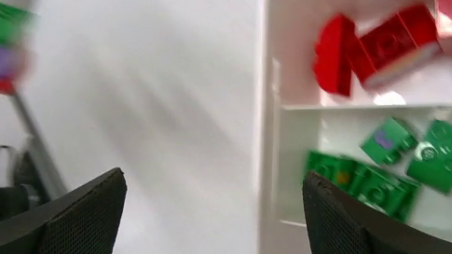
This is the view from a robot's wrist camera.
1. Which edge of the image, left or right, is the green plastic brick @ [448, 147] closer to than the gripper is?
right
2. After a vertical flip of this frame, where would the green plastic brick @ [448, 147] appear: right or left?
right
